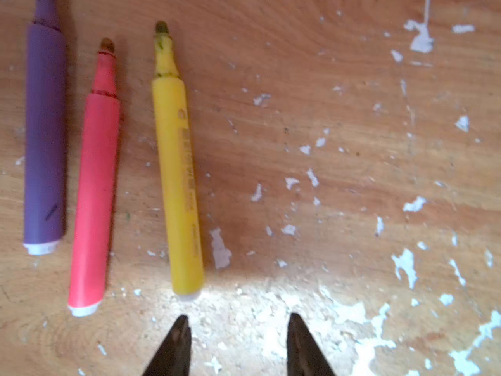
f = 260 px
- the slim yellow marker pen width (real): 16 mm
